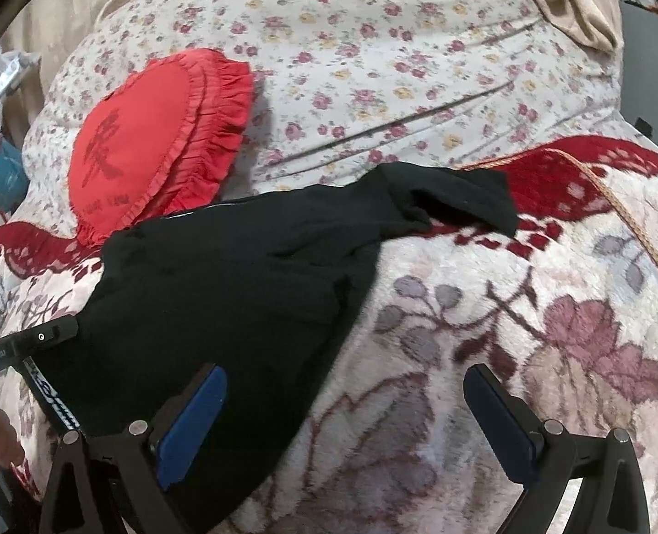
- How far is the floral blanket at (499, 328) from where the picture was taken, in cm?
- approximately 16.8 cm
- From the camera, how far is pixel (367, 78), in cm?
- approximately 36.8 cm
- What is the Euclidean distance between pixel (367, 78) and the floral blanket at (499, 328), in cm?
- approximately 39.9 cm
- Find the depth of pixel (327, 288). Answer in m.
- approximately 0.173 m
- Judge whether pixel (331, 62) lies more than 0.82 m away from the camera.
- no
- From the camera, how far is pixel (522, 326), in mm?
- approximately 163 mm
